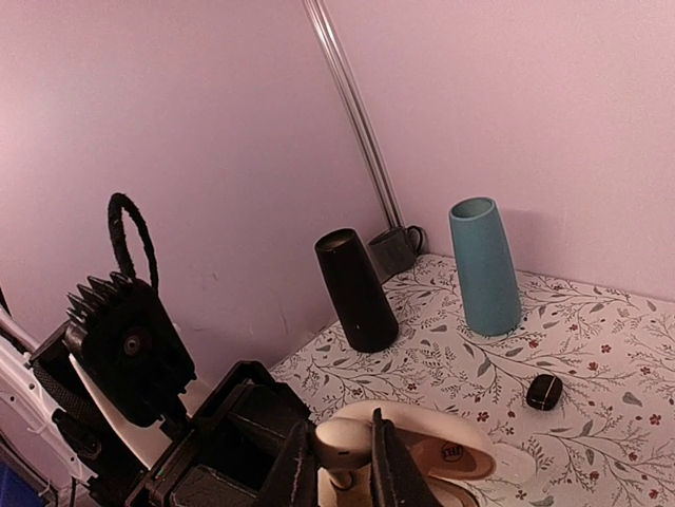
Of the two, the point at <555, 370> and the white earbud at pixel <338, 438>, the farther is the point at <555, 370>.
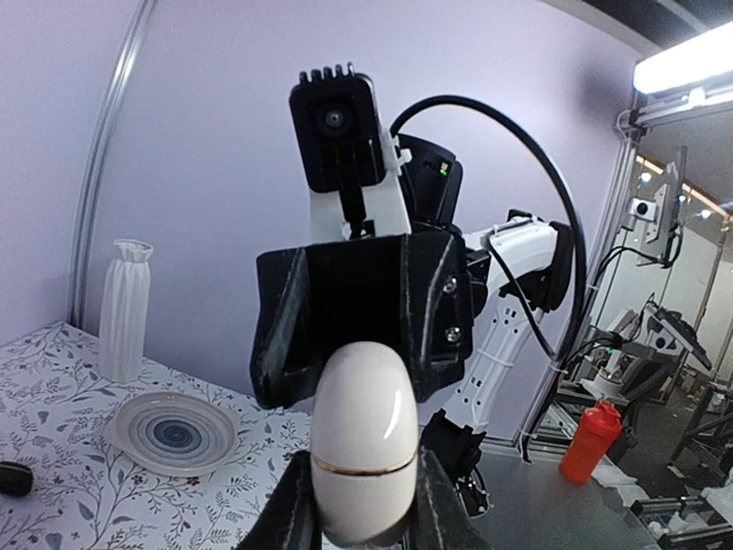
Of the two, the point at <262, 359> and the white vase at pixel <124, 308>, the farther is the white vase at pixel <124, 308>.
